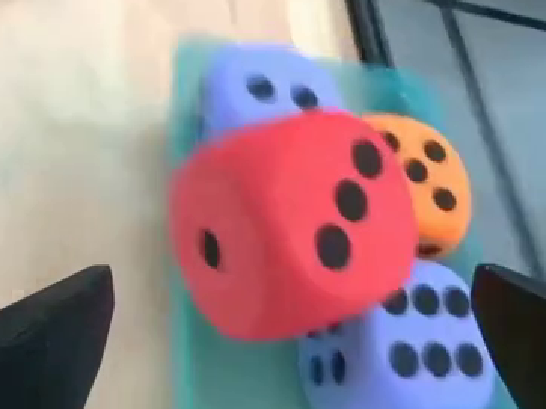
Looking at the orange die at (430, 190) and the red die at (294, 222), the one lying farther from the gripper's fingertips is the orange die.
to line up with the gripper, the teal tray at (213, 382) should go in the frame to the right.
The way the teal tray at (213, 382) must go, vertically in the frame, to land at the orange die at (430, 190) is up.
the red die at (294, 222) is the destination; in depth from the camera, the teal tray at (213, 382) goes closer
